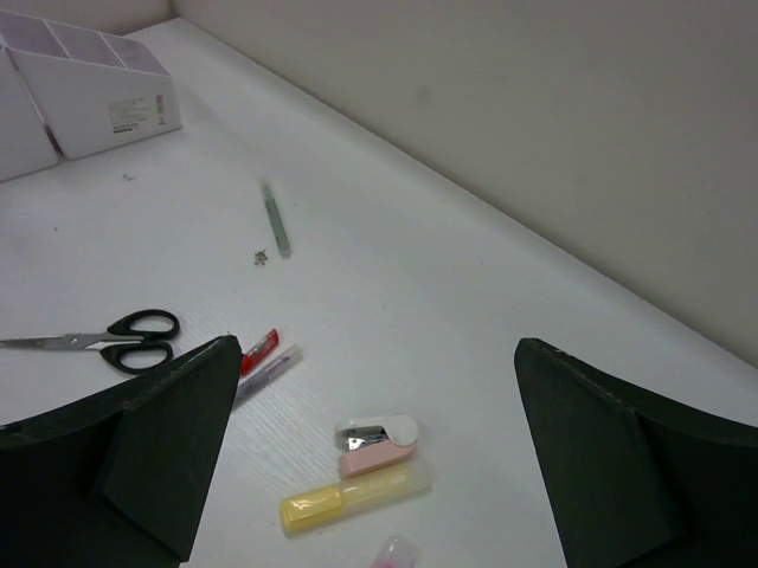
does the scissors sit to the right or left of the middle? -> left
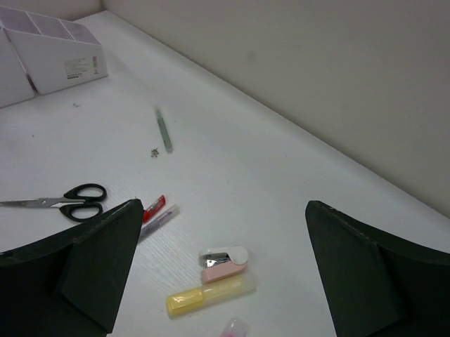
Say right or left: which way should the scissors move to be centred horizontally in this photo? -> right
